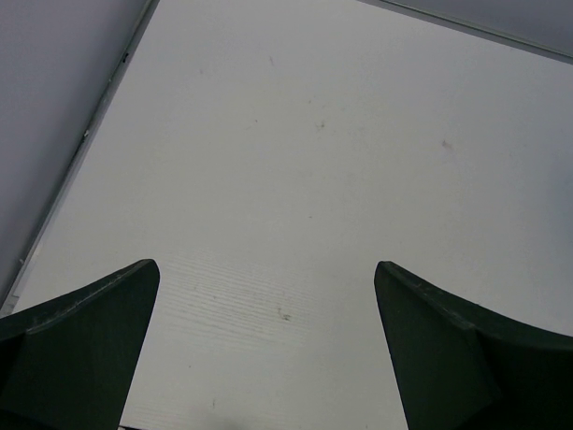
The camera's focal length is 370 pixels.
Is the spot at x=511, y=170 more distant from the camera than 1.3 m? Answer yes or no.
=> no
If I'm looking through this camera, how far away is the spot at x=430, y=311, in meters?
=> ~0.098 m
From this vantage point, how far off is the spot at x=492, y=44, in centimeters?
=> ~65.9 cm
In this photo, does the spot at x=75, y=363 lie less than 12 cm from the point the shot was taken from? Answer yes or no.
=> yes
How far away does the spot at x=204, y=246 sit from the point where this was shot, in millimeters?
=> ~429 mm
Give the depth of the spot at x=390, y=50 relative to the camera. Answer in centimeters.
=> ~60.9 cm
